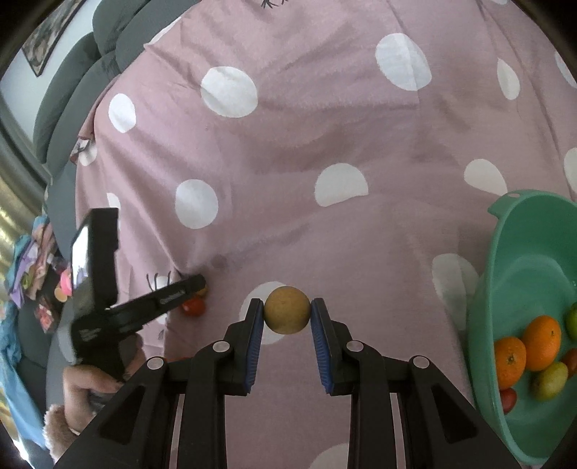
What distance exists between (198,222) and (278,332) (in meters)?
0.23

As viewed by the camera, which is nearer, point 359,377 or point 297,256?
point 359,377

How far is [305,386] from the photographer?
6.59 inches

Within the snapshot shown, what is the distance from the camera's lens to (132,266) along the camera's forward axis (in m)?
0.31

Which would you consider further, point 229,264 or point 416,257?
point 229,264

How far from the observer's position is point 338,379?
0.214 ft

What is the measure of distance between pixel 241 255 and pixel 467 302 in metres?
0.24

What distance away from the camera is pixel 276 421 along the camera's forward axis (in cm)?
15.5

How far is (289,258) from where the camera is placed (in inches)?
9.66

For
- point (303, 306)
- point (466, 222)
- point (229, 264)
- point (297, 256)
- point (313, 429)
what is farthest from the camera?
point (229, 264)

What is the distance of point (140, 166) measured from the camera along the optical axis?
26.8 cm

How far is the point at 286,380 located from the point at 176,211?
0.26 m

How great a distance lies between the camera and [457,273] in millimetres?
151

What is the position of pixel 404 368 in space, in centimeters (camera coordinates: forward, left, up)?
(6.6, -4.4, -4.6)

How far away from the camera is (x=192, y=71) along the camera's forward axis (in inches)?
7.23

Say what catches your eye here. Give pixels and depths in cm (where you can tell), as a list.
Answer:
- tan round fruit (287, 314): 11.1 cm
- red tomato (507, 399)
- green basin (519, 288)
- grey sofa (72, 90)

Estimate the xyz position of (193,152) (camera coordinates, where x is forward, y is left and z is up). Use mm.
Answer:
(260, 126, 127)

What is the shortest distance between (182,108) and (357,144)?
8.78 inches
